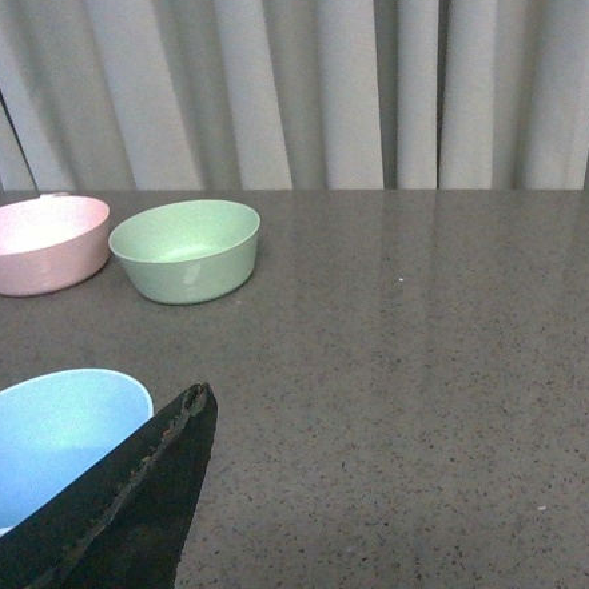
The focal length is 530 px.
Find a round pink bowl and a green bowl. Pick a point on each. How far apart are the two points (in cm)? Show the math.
Round pink bowl: pixel (64, 245), depth ≈ 41.2 cm
Green bowl: pixel (194, 265), depth ≈ 38.4 cm
Offset across the image ≈ 11.2 cm
Depth offset = 41.2 - 38.4 = 2.8 cm
Straight-line distance = √(offset across the image² + depth offset²) = √(11.2² + 2.8²) = 11.5 cm
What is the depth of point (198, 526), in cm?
24.8
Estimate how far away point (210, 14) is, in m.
0.546
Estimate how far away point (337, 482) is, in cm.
26.8
